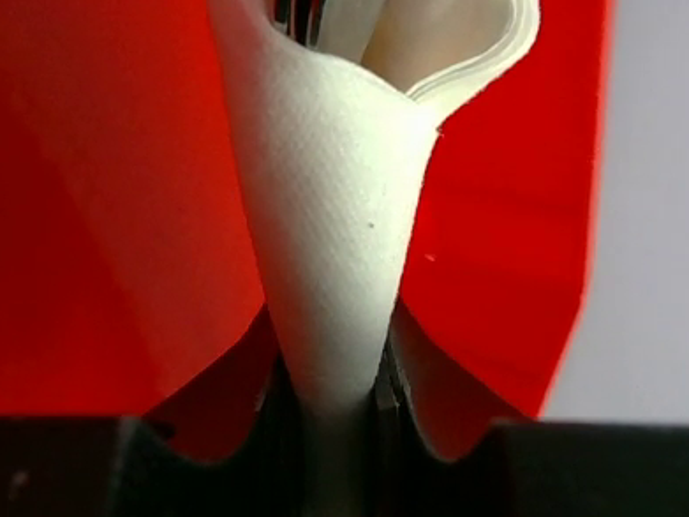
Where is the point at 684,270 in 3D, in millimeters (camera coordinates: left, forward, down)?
(-256, 517, 9)

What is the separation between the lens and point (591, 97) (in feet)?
0.727

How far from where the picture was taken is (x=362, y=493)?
0.100m

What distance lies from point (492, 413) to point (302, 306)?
2.6 cm

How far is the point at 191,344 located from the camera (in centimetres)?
19.3

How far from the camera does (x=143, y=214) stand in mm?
165

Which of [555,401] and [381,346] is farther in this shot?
[555,401]

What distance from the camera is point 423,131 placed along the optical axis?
8.3 centimetres

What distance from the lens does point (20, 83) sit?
12.8 centimetres

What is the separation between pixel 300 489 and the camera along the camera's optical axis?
0.330 feet

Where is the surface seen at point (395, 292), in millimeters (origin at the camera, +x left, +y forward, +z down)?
(-7, 93, 4)

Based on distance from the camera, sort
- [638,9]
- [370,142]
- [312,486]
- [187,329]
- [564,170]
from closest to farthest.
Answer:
[370,142], [312,486], [187,329], [564,170], [638,9]

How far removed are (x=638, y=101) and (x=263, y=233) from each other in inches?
20.14

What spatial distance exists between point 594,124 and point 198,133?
13.3 centimetres

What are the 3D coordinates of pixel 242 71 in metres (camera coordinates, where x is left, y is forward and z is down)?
(0.011, 0.076, -0.021)

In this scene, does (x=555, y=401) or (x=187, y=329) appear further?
(x=555, y=401)

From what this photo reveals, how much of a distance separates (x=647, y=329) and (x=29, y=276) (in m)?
0.494

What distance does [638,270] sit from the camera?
1.747 feet

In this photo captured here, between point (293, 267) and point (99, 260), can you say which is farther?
point (99, 260)

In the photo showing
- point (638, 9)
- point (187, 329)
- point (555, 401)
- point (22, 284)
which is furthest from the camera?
point (555, 401)

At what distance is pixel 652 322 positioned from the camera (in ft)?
1.740

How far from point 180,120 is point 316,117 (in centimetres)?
10.0

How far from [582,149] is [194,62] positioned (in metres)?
0.139
